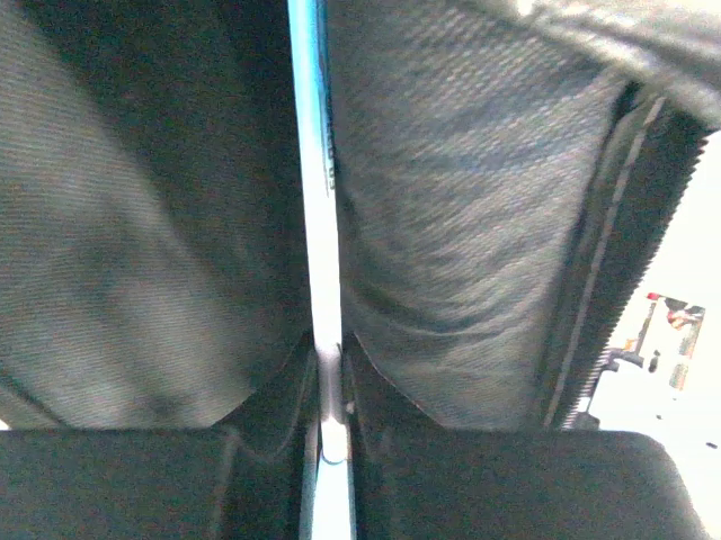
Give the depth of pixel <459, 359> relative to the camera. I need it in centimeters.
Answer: Roughly 14.4 centimeters from the viewpoint.
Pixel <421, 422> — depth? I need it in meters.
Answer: 0.082 meters from the camera.
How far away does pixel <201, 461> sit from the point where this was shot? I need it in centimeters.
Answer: 3.2 centimeters.
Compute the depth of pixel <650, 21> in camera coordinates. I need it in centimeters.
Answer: About 5.7 centimeters.
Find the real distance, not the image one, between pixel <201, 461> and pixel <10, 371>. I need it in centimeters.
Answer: 13.8 centimeters
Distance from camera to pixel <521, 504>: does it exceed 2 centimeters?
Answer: yes
